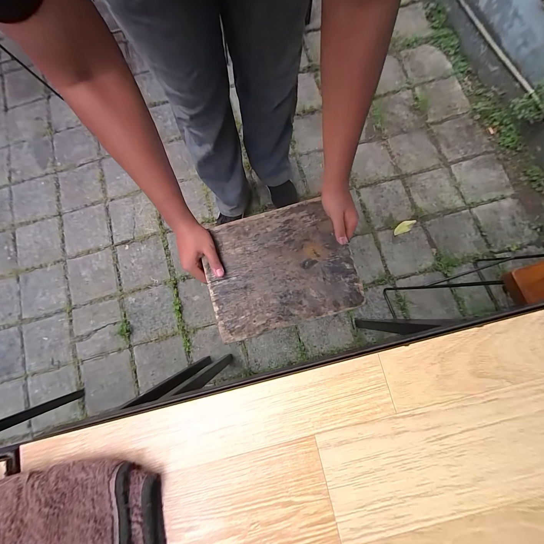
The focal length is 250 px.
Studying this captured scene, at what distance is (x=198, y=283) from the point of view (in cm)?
102.9

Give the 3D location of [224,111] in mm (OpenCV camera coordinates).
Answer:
(-124, -420, 647)

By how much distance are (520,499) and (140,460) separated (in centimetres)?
35.1

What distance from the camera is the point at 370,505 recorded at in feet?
0.738

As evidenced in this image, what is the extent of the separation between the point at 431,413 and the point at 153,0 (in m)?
0.719

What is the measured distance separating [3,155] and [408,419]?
6.032ft

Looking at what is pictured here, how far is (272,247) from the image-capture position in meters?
0.509

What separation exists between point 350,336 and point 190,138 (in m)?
0.880

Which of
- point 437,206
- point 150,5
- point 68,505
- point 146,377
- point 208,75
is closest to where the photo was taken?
point 68,505

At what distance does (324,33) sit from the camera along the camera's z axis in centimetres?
33.7

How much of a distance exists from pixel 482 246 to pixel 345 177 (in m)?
0.926

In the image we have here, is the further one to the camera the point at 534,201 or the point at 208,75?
the point at 534,201

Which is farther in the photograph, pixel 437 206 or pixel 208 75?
pixel 437 206

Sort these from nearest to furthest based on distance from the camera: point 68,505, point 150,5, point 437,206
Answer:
point 68,505, point 150,5, point 437,206

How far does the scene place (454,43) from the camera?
1.200m

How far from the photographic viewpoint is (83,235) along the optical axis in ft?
3.507

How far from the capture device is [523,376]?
24.2 cm

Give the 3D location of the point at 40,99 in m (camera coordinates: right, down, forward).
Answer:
(-1.165, -0.867, 1.241)

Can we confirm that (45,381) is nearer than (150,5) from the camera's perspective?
No

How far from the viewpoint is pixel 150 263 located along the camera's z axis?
1034 millimetres

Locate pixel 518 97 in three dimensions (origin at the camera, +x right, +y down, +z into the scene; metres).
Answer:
(1.031, -0.729, 1.033)

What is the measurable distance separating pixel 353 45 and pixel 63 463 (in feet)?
1.861

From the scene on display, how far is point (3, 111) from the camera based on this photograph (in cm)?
124.0
